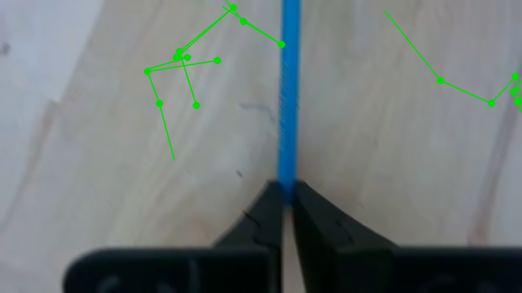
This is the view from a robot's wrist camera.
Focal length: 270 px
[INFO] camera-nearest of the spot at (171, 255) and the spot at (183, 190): The spot at (171, 255)
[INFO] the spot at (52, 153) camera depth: 4.5 inches
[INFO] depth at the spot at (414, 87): 4.1 inches
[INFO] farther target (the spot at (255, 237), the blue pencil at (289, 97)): The blue pencil at (289, 97)
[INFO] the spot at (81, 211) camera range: 4.4 inches
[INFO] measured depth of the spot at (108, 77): 4.5 inches
